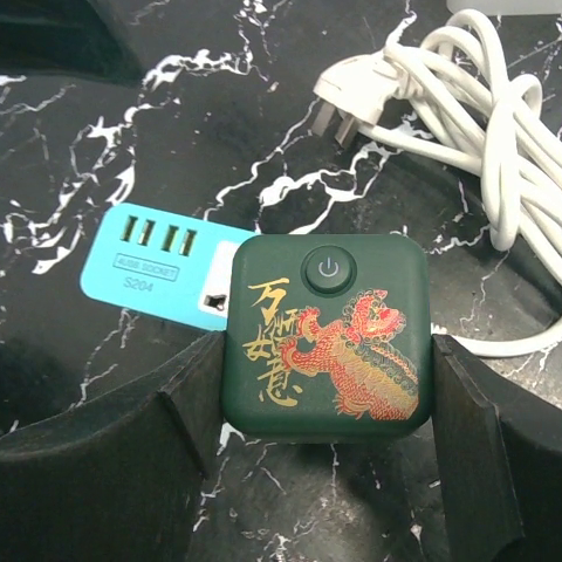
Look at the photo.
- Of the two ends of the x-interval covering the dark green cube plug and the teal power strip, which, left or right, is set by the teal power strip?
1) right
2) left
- 2
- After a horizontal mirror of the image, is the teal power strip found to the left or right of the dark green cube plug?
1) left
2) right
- 2
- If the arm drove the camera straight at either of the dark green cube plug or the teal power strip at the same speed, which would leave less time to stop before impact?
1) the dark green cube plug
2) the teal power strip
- 1
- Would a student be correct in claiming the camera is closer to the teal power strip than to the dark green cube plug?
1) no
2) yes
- 1
